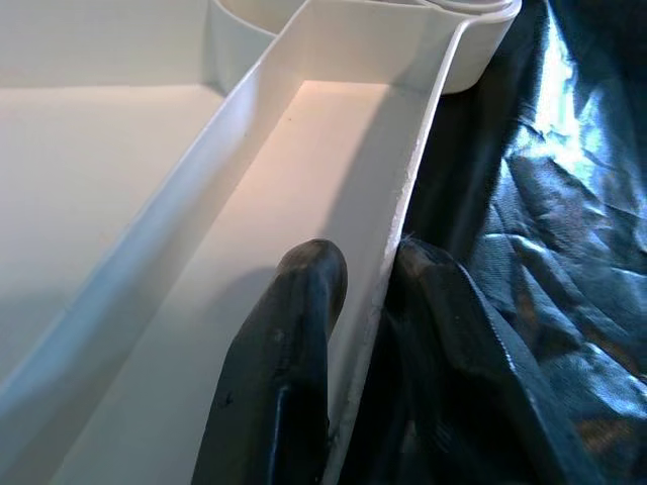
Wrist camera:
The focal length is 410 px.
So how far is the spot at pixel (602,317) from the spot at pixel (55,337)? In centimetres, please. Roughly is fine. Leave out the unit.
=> 16
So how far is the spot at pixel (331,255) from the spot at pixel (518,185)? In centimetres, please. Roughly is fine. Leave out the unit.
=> 12
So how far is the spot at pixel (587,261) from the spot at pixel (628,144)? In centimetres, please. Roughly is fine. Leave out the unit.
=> 9
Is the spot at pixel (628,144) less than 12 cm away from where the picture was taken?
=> no
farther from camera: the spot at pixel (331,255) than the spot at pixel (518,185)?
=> no
